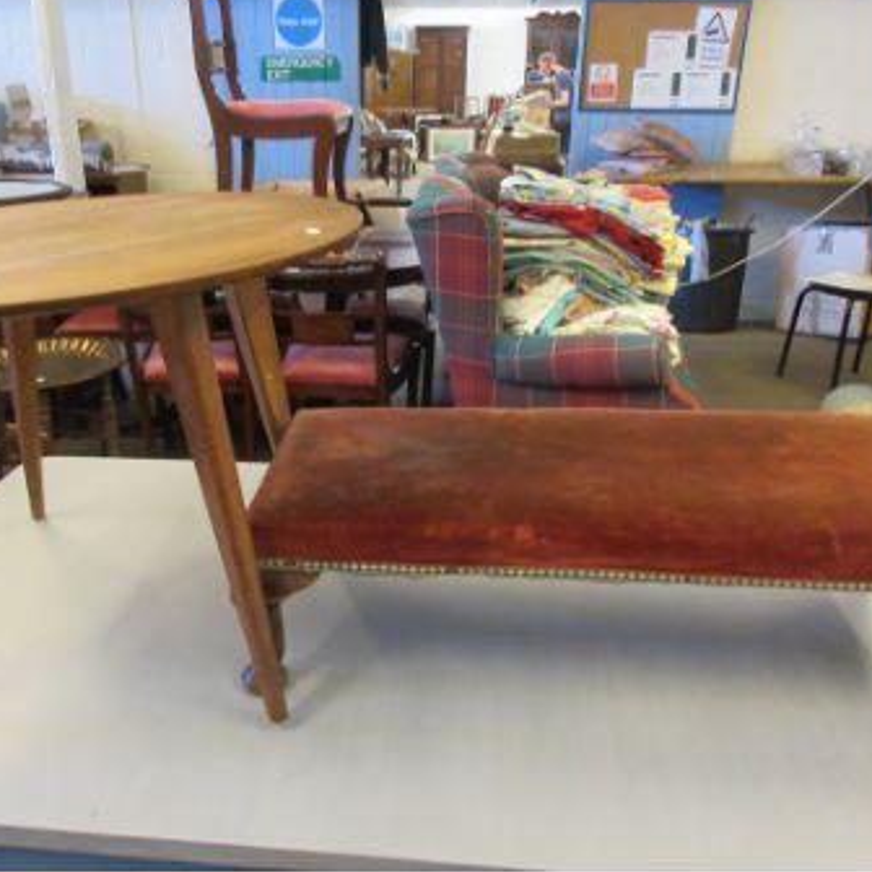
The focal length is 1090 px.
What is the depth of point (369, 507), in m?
1.875
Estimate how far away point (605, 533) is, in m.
1.837
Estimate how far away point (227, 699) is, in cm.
196.4
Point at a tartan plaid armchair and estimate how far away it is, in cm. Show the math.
Location: (520, 356)
Endpoints: (408, 221), (696, 406)
Size in the image = √((696 - 408)² + (406 - 221)²) = 342 px
Real size ≈ 88.0 cm
Distance = focal length × real size / size in the image = 1090 × 88.0 / 342 = 280.5 cm
